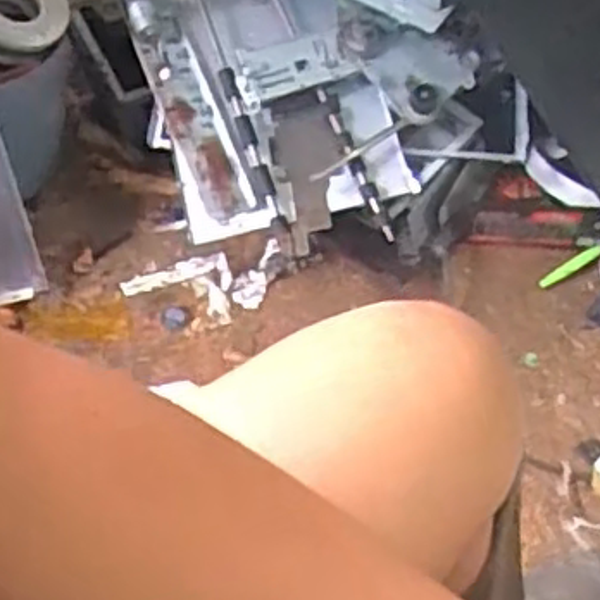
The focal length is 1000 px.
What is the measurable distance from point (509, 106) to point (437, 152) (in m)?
0.09

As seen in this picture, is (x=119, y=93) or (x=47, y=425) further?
(x=119, y=93)

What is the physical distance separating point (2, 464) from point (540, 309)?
2.464ft

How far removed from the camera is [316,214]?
2.943 feet

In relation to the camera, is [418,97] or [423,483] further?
[418,97]

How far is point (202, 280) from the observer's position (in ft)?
3.26

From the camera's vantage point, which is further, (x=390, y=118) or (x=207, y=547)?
(x=390, y=118)

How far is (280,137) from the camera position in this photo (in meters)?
0.94

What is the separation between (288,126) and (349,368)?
586 millimetres

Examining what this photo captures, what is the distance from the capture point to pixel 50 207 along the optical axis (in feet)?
3.52

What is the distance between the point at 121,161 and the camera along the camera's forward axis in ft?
3.57

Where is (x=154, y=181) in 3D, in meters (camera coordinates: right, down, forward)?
(-0.152, -0.124, 1.055)

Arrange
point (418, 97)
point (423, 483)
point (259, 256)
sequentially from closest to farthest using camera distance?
point (423, 483) < point (418, 97) < point (259, 256)

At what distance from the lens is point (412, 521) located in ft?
1.19

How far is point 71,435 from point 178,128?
0.69 metres

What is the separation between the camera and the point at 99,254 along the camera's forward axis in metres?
1.03

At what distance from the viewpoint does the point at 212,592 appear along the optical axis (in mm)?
305

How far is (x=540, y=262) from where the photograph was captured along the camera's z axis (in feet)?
3.21

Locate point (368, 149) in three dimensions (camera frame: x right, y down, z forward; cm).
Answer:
(6.3, -14.0, 92.0)

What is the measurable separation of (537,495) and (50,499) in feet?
2.11

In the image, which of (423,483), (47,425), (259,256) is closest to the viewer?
(47,425)

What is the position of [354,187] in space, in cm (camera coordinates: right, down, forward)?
(5.0, -10.4, 91.0)

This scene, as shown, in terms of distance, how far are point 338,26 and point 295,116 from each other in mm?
97
